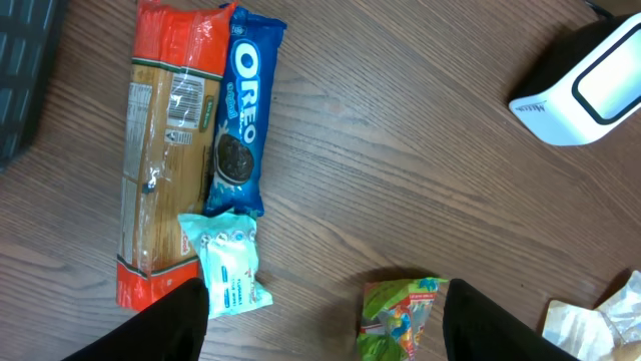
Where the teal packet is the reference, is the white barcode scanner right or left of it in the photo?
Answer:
right
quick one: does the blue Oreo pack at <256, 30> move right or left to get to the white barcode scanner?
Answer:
right
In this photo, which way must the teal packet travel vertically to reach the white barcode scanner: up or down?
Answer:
up
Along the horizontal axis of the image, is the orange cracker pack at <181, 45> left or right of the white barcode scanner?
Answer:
left
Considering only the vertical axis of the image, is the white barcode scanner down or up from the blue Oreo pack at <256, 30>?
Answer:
down
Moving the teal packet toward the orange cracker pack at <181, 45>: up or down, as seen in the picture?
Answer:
up
